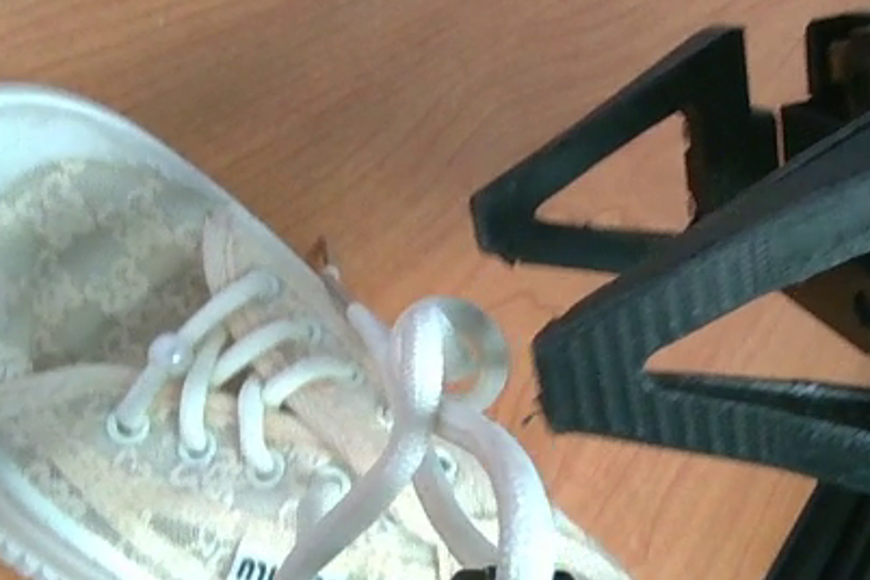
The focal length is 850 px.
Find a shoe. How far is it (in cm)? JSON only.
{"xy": [143, 399], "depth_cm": 18.7}
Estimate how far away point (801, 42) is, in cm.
45.0
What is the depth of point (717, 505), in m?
0.327
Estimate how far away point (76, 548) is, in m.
0.182
